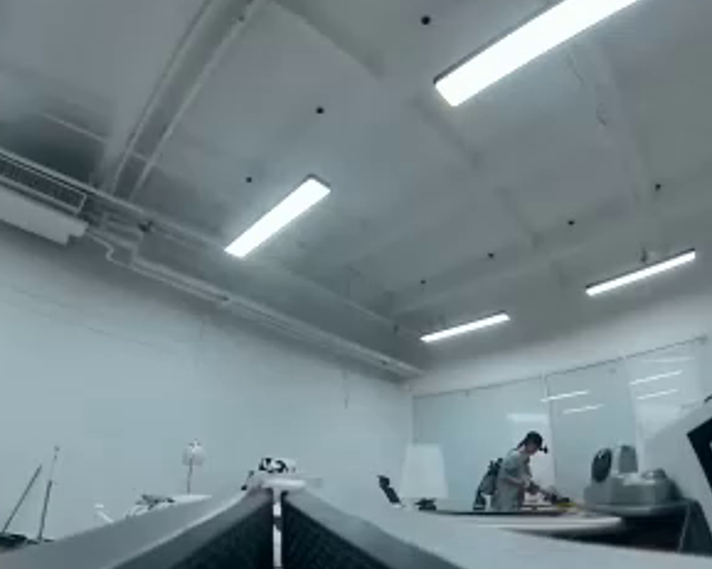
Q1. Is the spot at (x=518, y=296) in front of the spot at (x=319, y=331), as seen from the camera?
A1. No

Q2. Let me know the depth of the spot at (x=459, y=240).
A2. Somewhere near 4.67 metres.

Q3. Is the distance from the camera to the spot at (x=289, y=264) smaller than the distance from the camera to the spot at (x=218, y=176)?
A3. No

